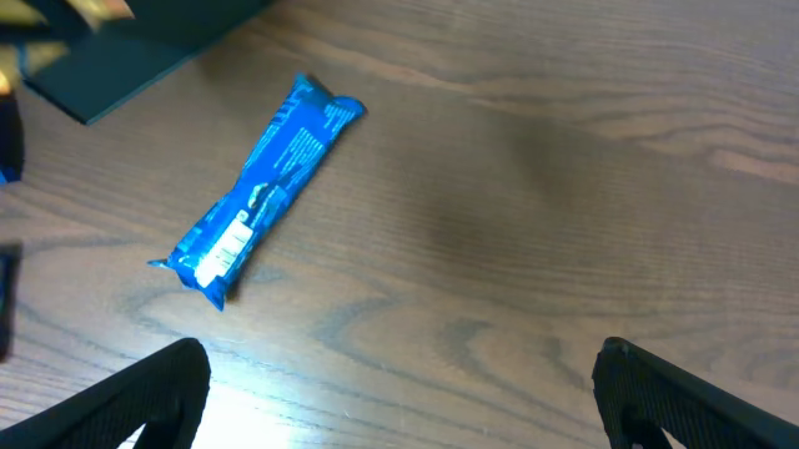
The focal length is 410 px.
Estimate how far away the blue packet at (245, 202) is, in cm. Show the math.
Physical size ≈ 17.0 cm
Opposite edges: (185, 286), (326, 91)
Size in pixels = sqrt((326 - 185)^2 + (286 - 91)^2) = 241 px
Depth = focal length * physical size / size in pixels = 410 * 17.0 / 241 = 28.9 cm
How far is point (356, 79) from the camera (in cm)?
34.6
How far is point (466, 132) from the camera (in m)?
0.34
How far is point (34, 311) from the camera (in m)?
0.28
